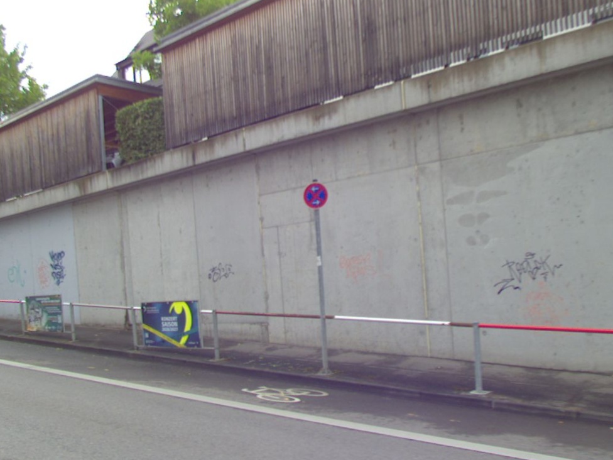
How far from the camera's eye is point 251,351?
39.7ft

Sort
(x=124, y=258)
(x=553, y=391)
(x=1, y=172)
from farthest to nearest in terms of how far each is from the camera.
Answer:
(x=1, y=172), (x=124, y=258), (x=553, y=391)

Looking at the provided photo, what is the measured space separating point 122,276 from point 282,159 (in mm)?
6222

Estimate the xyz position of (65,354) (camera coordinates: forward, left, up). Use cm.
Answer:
(1331, 525, -264)

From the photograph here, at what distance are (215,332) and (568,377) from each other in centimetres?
761

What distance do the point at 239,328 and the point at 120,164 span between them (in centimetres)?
534

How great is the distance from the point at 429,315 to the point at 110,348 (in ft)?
22.9

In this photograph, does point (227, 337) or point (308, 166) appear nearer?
point (308, 166)

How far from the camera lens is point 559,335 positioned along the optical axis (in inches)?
359

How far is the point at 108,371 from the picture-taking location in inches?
424

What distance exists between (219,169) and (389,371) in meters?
6.20

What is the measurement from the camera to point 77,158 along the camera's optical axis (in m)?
17.3

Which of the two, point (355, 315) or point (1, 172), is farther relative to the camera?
point (1, 172)

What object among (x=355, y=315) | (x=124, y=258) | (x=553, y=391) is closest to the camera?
(x=553, y=391)

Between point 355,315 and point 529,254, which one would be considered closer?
point 529,254

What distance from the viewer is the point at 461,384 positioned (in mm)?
8551

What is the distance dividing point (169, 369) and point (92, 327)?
22.7 feet

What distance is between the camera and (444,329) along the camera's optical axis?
33.7 feet

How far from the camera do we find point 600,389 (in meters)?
7.99

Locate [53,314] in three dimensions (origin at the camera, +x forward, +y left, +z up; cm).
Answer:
(1528, 631, -204)

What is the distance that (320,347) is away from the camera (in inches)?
467

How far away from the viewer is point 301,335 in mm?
12227

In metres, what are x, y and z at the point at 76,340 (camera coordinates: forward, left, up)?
(14.77, 5.55, -2.59)
